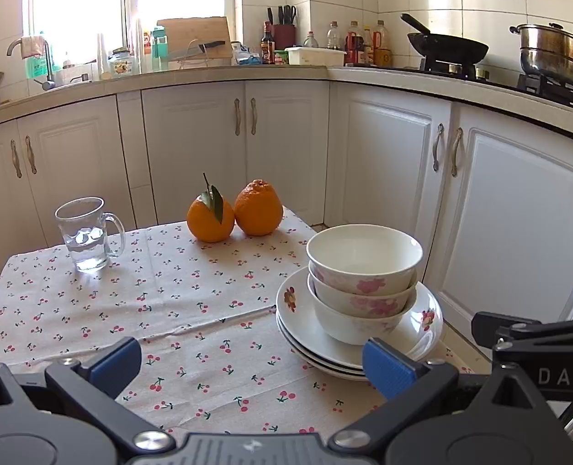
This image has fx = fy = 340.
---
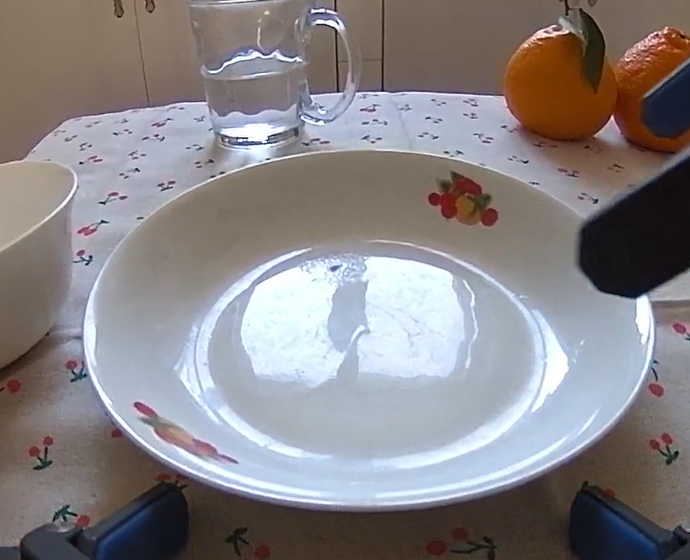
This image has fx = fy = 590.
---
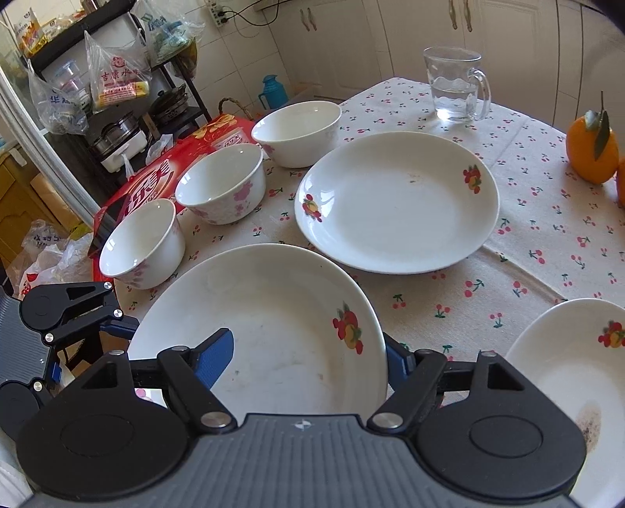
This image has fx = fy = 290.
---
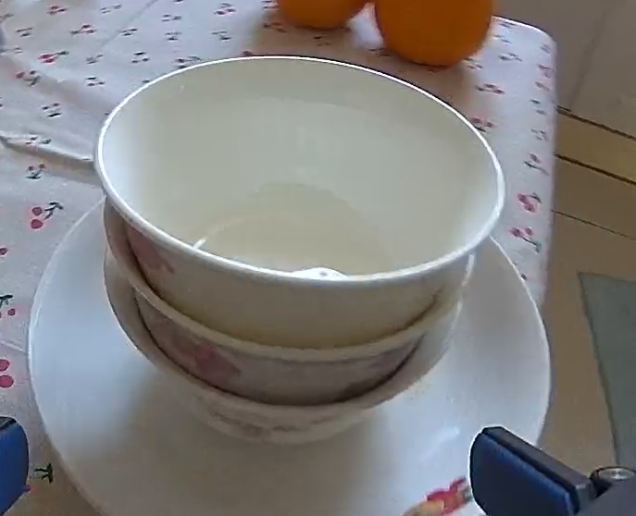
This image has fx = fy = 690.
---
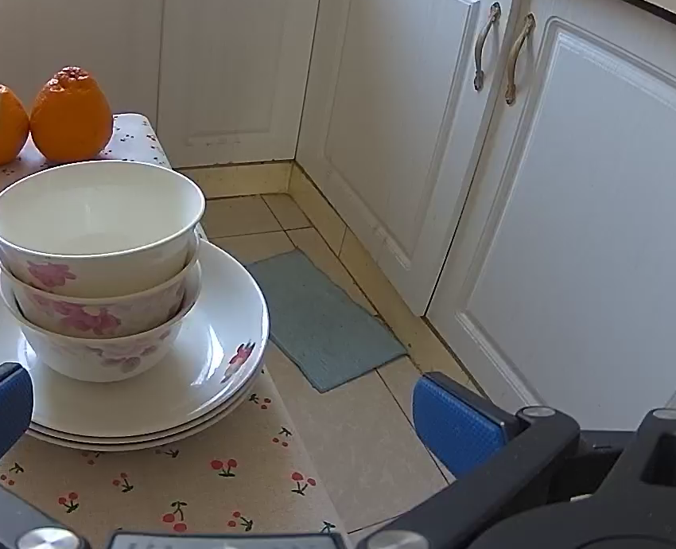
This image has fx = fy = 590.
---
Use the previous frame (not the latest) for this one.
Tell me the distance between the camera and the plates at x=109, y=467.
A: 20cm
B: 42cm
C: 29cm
A
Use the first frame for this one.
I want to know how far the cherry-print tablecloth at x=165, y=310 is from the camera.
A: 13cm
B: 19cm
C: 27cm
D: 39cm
D
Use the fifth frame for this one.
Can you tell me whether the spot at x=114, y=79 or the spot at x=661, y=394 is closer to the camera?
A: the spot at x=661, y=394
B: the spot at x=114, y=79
A
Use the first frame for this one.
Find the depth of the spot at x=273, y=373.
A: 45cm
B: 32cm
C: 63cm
B
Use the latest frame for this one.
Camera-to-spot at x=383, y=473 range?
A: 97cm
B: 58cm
A
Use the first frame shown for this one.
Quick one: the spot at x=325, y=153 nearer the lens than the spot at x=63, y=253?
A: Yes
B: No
B
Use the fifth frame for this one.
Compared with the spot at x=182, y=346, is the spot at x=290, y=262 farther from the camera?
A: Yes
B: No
A
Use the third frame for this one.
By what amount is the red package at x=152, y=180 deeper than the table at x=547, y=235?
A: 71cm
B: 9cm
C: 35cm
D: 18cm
C
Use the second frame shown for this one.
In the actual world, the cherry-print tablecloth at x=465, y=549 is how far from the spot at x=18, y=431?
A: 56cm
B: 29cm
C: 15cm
C
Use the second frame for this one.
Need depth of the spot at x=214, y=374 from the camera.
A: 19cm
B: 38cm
A
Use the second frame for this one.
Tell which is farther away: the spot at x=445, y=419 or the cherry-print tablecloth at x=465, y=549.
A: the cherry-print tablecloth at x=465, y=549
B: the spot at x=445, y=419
B
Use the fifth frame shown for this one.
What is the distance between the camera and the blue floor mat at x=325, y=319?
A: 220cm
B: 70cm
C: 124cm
C
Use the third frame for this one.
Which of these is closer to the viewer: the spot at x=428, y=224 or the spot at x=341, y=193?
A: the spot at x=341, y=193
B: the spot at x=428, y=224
B
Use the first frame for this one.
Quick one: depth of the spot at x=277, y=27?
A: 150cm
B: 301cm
A
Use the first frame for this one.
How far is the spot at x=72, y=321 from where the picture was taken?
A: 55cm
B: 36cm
B
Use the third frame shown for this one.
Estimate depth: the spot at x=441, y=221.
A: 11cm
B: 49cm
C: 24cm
C
